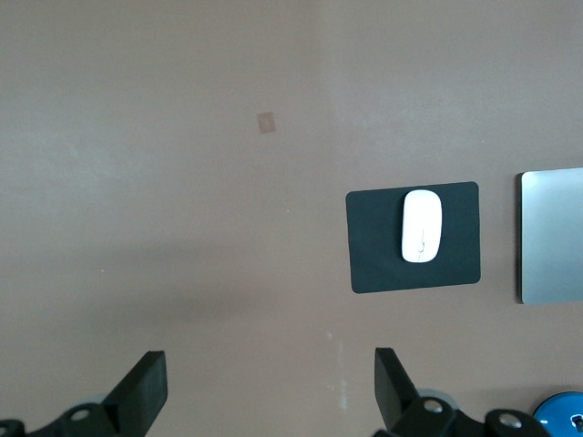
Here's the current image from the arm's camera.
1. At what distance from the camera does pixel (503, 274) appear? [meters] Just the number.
0.562
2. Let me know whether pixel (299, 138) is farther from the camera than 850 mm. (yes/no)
no
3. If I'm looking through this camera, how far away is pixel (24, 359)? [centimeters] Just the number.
57.2
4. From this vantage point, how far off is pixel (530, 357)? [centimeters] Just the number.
57.9
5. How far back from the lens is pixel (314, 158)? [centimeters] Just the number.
53.8
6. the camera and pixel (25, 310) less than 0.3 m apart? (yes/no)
no
